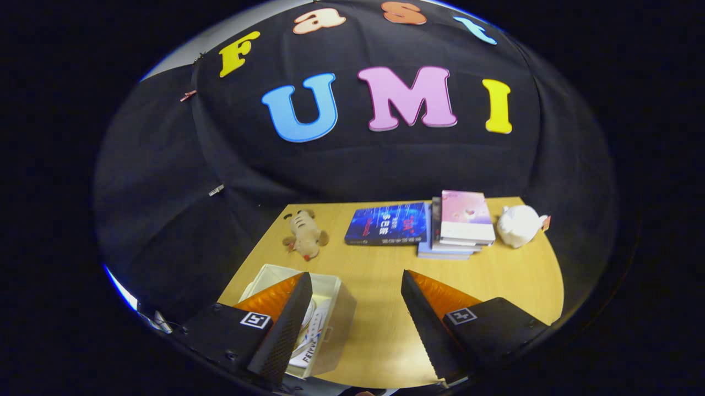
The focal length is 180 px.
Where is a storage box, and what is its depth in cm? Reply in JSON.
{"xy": [338, 308], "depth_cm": 28.4}
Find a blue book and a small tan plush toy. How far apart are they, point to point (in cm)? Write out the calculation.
Blue book: at (386, 224), depth ≈ 58.0 cm
Small tan plush toy: at (304, 235), depth ≈ 60.2 cm
Difference in the image plane ≈ 28.3 cm
Depth difference = 60.2 − 58.0 = 2.2 cm
Distance = √(difference in the image plane² + depth difference²) = √(28.3² + 2.2²) = 28.4 cm
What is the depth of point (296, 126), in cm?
68.1
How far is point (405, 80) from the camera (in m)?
0.494
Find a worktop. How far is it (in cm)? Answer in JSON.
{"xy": [385, 275], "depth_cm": 46.6}
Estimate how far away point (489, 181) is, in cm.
67.4
